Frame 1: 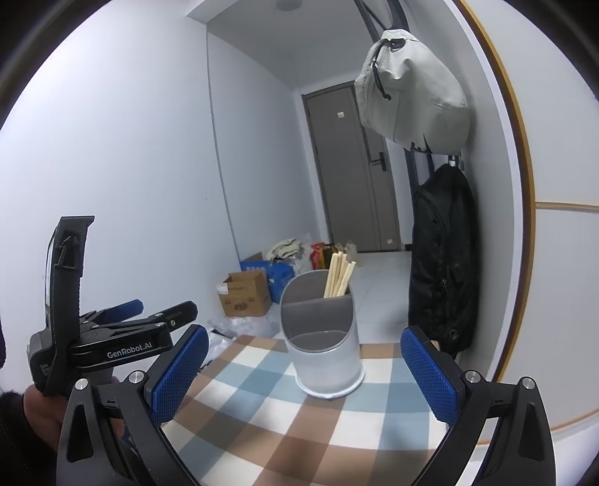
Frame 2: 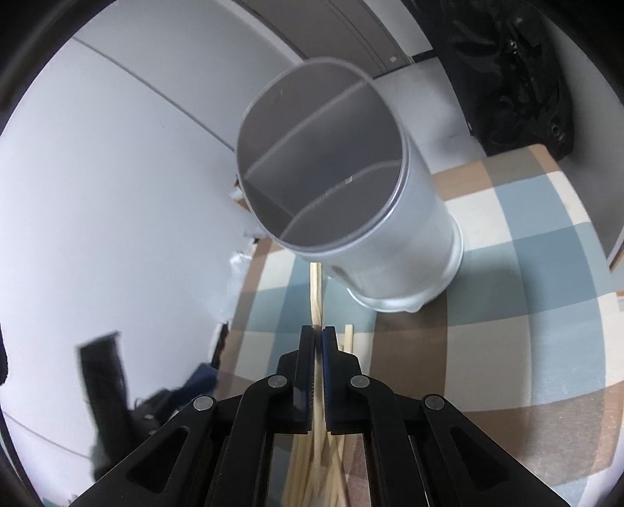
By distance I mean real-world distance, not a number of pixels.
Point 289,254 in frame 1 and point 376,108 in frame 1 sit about 4.3 ft from each other.
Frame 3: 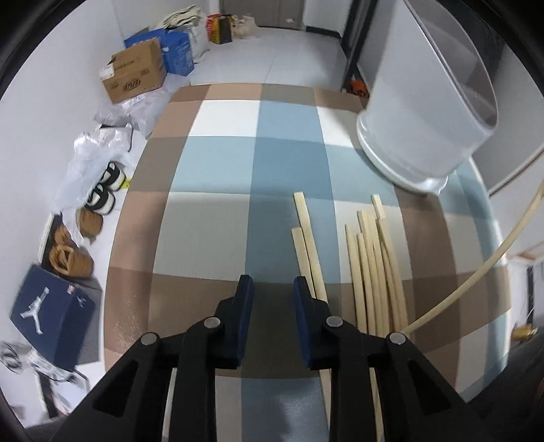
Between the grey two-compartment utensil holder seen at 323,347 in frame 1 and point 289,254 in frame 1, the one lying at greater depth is point 289,254 in frame 1.
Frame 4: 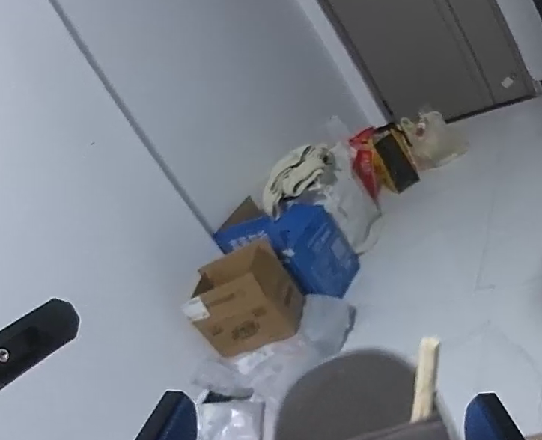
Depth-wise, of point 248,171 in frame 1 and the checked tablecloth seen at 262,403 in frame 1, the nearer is the checked tablecloth seen at 262,403 in frame 1.
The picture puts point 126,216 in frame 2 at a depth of 2.5 ft.
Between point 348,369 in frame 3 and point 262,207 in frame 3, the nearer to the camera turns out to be point 348,369 in frame 3.
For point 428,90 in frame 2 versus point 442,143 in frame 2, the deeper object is point 428,90 in frame 2.
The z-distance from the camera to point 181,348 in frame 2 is 3.0 ft.
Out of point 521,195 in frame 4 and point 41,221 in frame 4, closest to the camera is point 41,221 in frame 4.
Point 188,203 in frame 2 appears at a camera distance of 3.2 ft.
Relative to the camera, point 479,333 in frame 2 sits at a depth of 0.5 ft.
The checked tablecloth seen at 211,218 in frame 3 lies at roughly 0.5 ft from the camera.
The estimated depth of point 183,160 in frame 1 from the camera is 3.6 ft.
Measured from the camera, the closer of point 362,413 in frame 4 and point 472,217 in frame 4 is point 362,413 in frame 4.
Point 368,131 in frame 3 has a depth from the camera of 0.5 ft.
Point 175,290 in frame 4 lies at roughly 4.3 ft from the camera.
